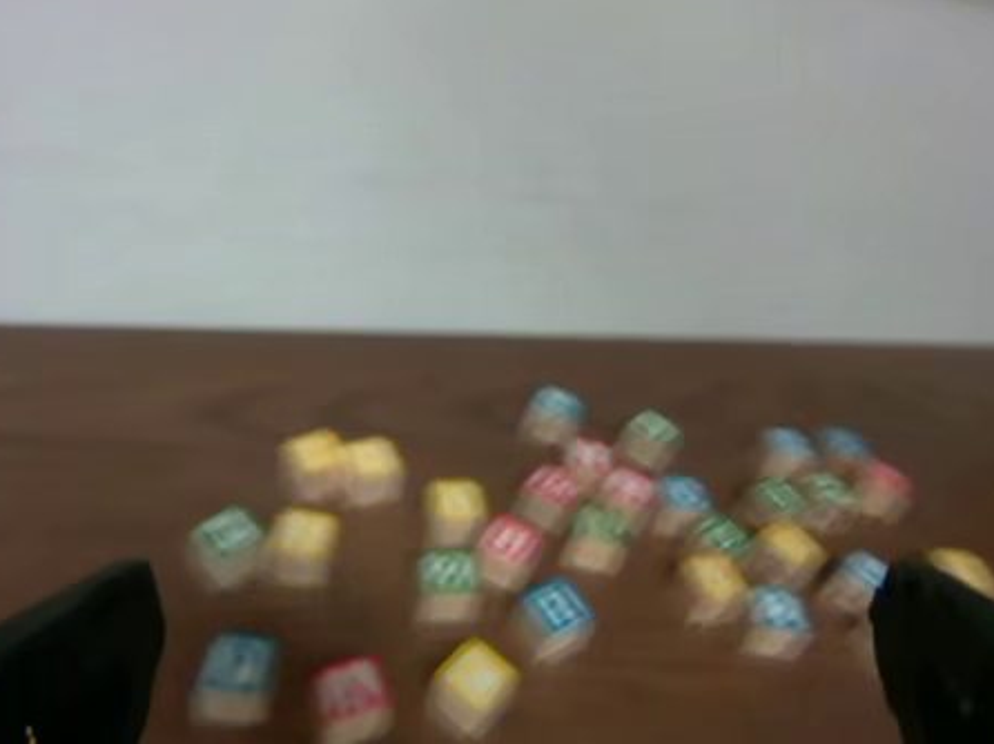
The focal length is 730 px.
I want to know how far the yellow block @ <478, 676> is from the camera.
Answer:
38.1 cm from the camera.
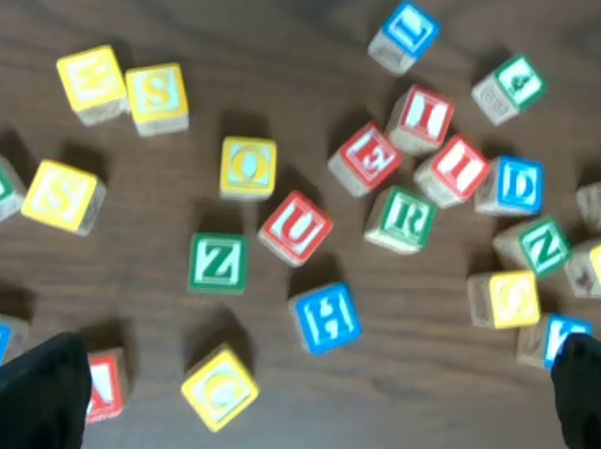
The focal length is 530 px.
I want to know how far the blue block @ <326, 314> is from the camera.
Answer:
28.9 cm from the camera.
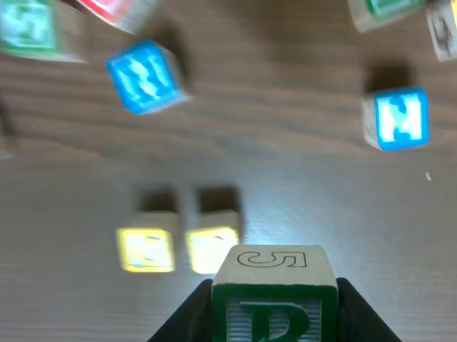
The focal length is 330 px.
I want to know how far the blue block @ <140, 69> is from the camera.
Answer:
18.1 cm from the camera.
